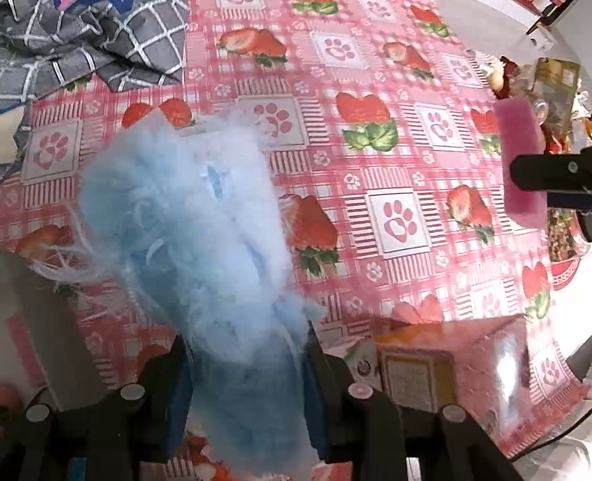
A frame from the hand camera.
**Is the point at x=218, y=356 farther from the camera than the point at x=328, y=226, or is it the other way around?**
the point at x=328, y=226

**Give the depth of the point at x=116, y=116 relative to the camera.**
It's roughly 290 mm from the lens.

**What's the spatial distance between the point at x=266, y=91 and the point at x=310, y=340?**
Best guess: 315 mm.

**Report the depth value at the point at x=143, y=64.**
Close to 301 mm.

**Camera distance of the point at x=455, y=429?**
Maybe 63 mm.

